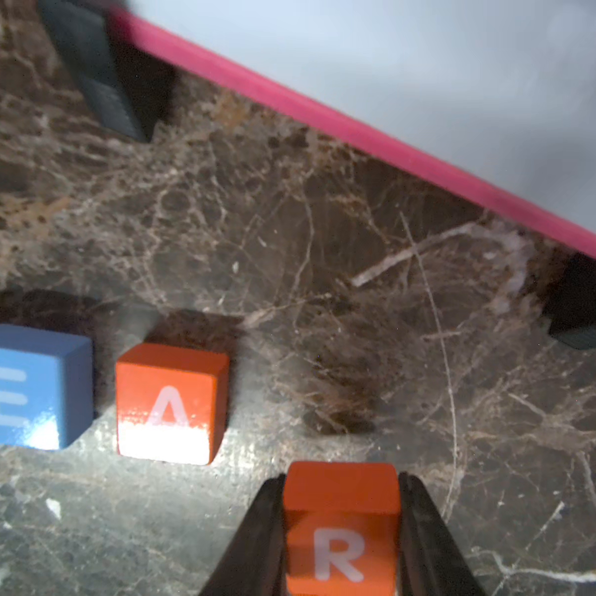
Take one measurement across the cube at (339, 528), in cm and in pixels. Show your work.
True size ≈ 2.7 cm
Edges: (285, 528), (399, 528)
Apparent size = 399 - 285 = 114 px
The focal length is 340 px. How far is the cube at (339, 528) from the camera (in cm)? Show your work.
Distance from the camera = focal length · true size / apparent size = 340 · 2.7 / 114 = 8.1 cm
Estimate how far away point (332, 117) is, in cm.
7.3
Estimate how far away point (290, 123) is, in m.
0.10
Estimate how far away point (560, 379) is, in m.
0.12
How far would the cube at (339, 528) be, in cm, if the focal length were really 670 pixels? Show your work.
Distance from the camera = focal length · true size / apparent size = 670 · 2.7 / 114 = 15.9 cm
